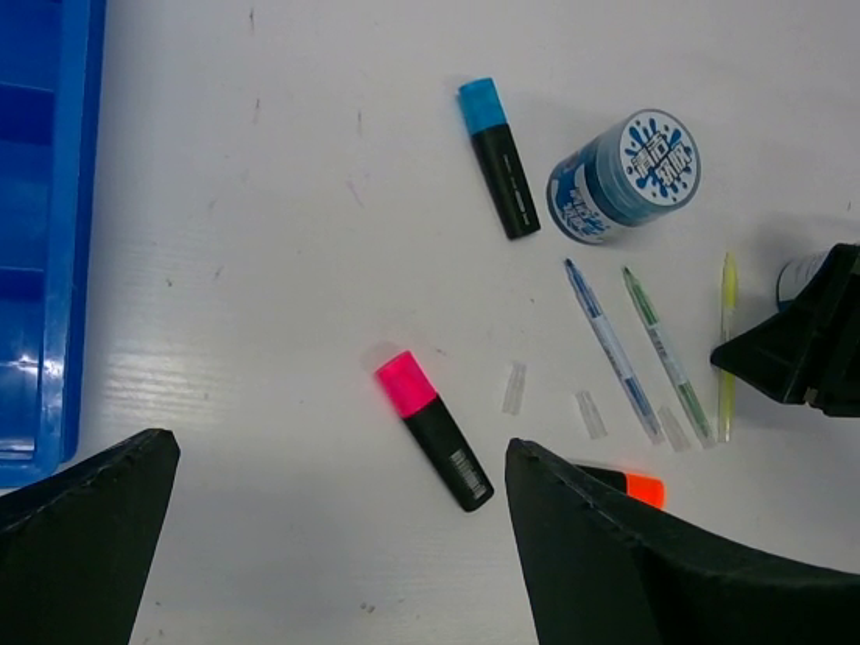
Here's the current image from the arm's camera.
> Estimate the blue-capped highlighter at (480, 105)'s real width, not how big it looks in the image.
Maybe 2.5 centimetres.
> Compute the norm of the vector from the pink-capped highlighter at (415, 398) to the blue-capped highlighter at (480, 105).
I get 19.6 centimetres.
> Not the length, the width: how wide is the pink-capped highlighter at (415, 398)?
My estimate is 2.5 centimetres.
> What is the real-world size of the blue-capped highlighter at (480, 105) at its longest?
Roughly 10.4 centimetres.
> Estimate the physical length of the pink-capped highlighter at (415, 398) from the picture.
I'd guess 10.5 centimetres.
